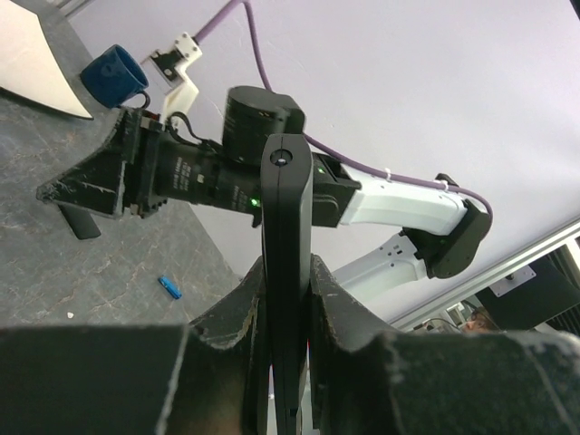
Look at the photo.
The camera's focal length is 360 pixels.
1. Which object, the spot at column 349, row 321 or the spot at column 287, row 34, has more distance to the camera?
spot at column 287, row 34
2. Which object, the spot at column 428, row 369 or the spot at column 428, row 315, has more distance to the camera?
spot at column 428, row 315
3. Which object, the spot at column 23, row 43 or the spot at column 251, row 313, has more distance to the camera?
spot at column 23, row 43
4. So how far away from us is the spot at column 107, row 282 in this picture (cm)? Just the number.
41.8
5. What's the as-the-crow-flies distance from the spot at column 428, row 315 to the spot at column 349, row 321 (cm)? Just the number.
85.4
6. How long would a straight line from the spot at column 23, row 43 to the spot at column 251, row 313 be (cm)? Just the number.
63.3
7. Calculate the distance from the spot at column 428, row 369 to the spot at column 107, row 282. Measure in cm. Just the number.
45.6
